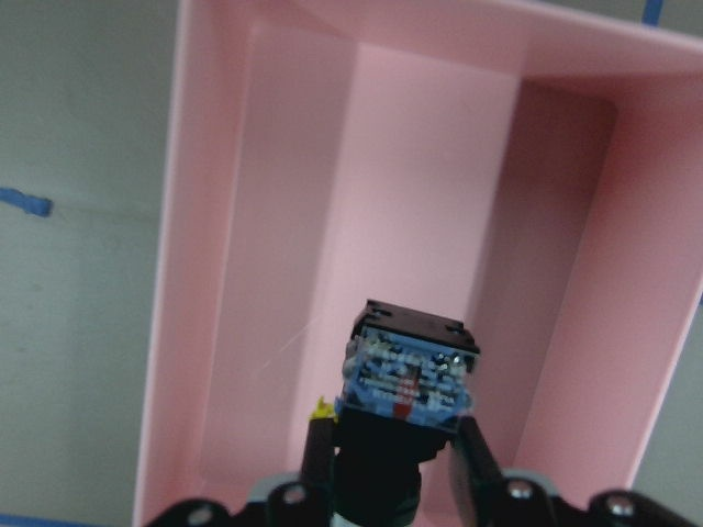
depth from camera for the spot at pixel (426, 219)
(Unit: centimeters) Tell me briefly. 31.0 centimeters, roughly.
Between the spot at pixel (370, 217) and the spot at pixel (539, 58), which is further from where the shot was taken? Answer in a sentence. I'd go with the spot at pixel (370, 217).
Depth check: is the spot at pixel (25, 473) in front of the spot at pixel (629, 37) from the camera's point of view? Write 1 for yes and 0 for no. 0
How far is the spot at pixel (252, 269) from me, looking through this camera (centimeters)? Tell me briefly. Roughly 31.2 centimeters.
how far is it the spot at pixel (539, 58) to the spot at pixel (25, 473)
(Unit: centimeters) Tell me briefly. About 41.2 centimeters, straight-line.
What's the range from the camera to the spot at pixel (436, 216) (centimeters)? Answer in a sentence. I'd estimate 31.0 centimeters.
